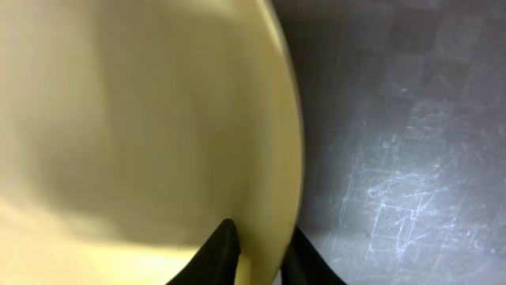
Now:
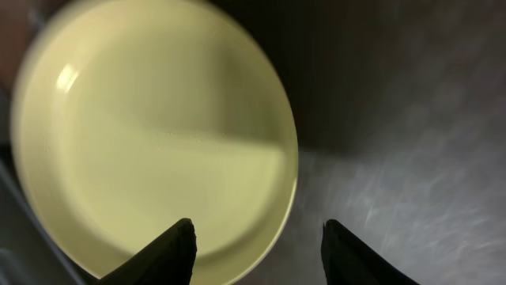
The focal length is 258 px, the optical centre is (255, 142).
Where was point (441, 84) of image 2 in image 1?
[427, 85]
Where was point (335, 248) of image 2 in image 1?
on the gripper
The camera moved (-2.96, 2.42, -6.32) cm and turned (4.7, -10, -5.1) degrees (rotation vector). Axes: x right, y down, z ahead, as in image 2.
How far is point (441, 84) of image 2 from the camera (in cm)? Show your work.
In image 1: (427, 85)
Lens distortion: small
With the camera's turn undone = (427, 85) rotated by (-4.7, 10, 5.1) degrees = (503, 120)
Disparity in x = 503 - 441 = 62 px
Pixels from centre = 503 - 255 = 248 px
Depth = (focal length · move right - pixels from centre · move ahead) / disparity = (258 · (-2.96) - 248 · (-6.32)) / 62 = (-763.68 - (-1567.36)) / 62 = 803.68 / 62 = 13.0 cm
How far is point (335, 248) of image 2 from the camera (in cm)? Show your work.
In image 1: it moves with the camera, so can't triangulate
Depth by eye ≈ 7.7 cm
